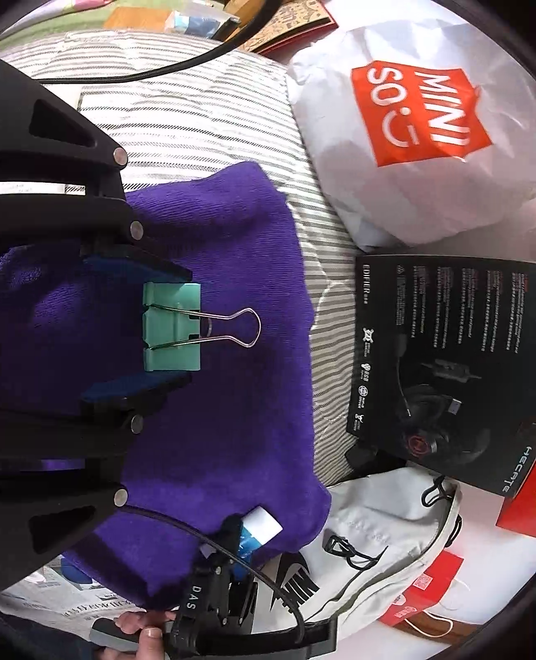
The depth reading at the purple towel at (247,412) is 17.9 centimeters.
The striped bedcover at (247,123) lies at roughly 15.5 centimeters from the camera.
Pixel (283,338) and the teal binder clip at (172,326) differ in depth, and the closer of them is the teal binder clip at (172,326).
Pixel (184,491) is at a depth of 16.0 centimeters.
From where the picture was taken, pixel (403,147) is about 10.1 centimeters away.
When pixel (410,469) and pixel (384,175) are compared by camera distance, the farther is pixel (410,469).
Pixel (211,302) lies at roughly 15.5 centimeters from the camera.
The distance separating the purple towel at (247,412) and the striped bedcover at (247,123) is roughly 22.7 centimeters.
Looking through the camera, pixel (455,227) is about 13.1 centimeters away.
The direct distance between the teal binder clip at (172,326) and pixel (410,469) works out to 33.9 centimeters.
